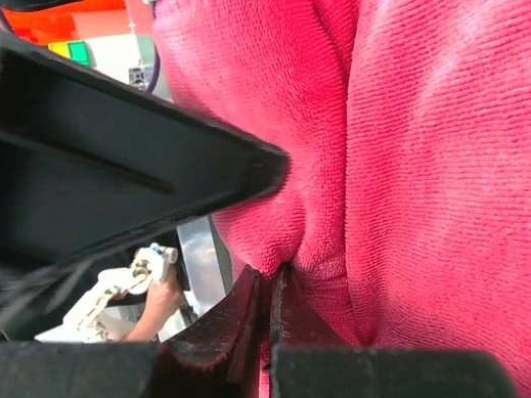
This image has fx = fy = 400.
Q: Which way is the red towel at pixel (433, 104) from the gripper, left or right?
A: right
